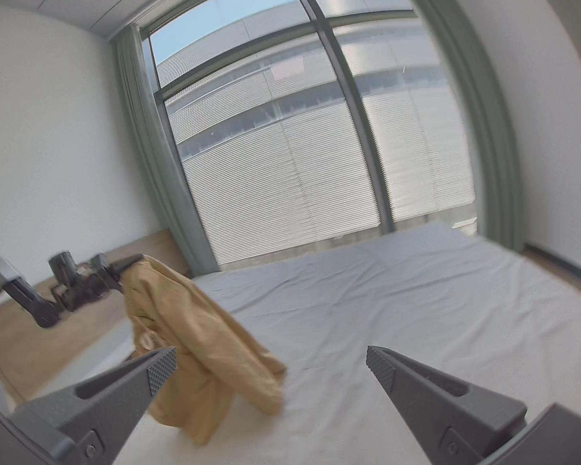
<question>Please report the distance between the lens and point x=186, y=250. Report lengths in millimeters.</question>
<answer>1546 mm</answer>
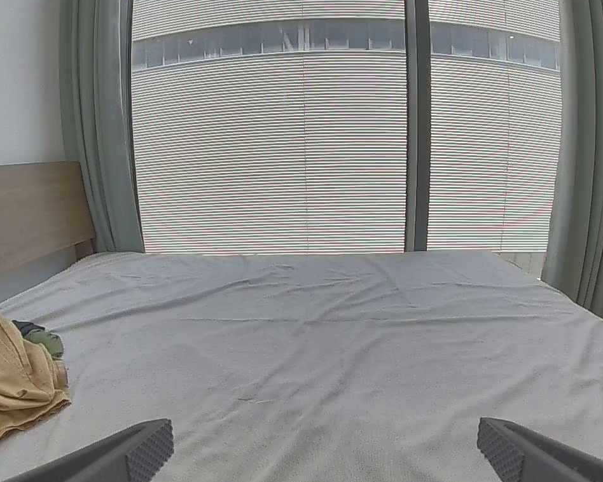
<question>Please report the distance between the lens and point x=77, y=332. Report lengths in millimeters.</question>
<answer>768 mm</answer>
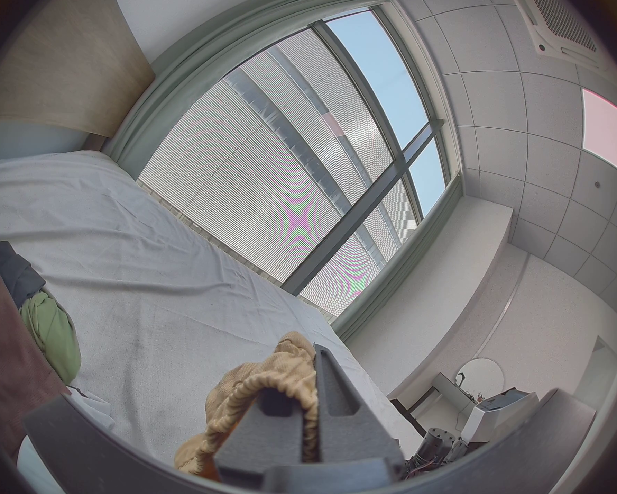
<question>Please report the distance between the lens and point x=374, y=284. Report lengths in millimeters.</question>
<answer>1843 mm</answer>
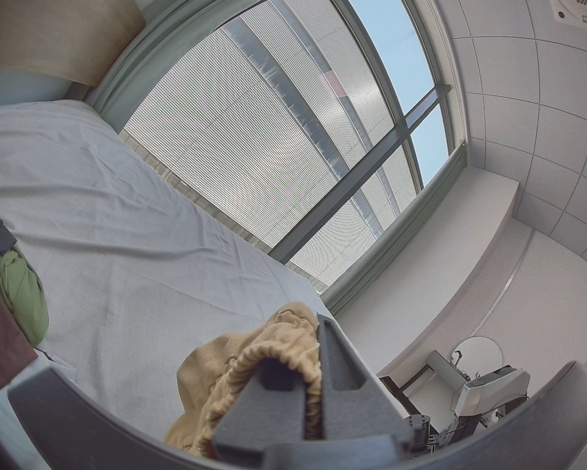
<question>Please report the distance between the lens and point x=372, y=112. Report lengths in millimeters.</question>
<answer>1324 mm</answer>
